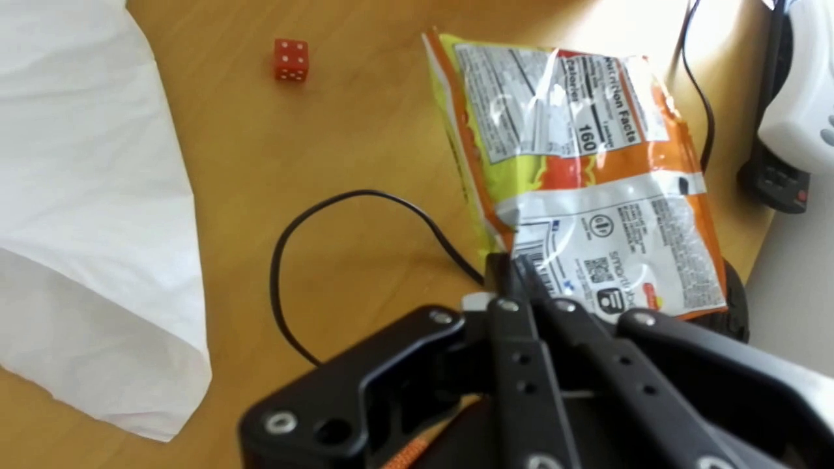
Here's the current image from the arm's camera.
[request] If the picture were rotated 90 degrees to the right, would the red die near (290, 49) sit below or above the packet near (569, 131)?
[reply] Above.
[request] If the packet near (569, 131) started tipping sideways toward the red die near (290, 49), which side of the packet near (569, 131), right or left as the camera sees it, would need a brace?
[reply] Left.
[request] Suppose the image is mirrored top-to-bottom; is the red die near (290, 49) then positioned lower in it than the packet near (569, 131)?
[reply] Yes.
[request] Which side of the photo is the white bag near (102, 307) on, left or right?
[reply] Left.
